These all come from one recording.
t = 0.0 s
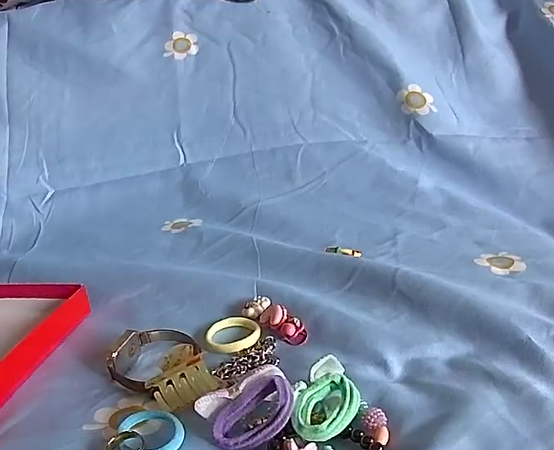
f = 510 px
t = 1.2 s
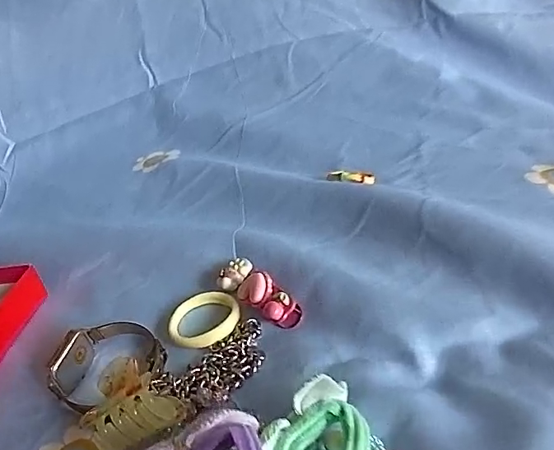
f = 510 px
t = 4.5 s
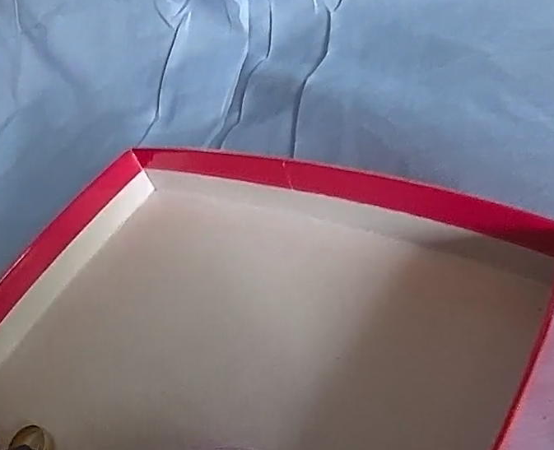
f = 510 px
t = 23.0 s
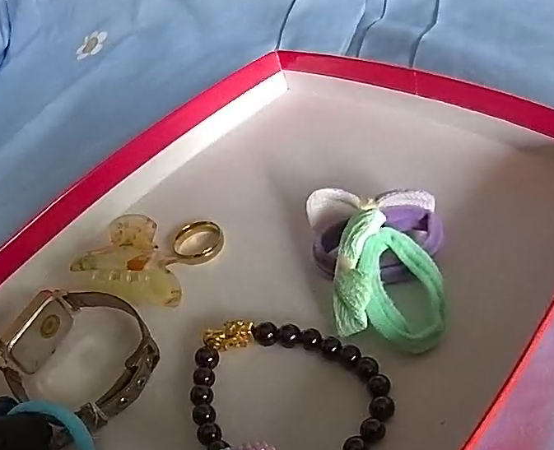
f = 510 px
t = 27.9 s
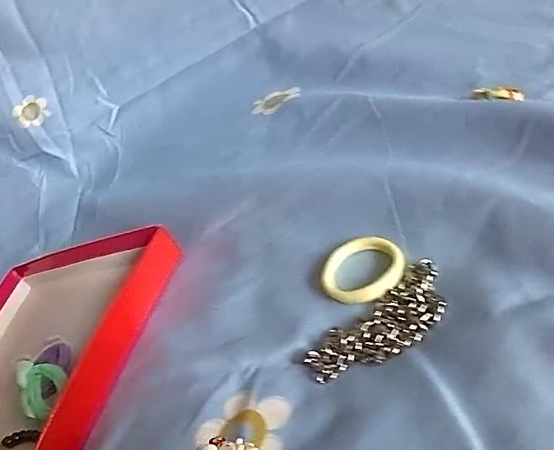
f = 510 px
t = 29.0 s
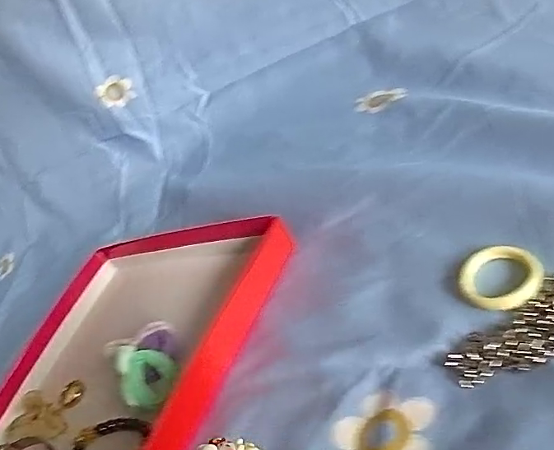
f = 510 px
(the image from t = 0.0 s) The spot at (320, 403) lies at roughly 25.2 cm from the camera.
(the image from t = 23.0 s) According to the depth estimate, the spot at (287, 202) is 23.3 cm from the camera.
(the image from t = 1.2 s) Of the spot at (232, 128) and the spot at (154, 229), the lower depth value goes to the spot at (154, 229).
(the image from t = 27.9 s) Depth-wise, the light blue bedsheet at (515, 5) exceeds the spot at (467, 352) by 18.3 cm.
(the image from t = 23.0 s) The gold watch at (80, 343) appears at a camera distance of 19.2 cm.
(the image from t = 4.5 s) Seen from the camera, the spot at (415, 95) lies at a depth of 24.8 cm.
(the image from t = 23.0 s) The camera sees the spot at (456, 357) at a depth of 15.2 cm.
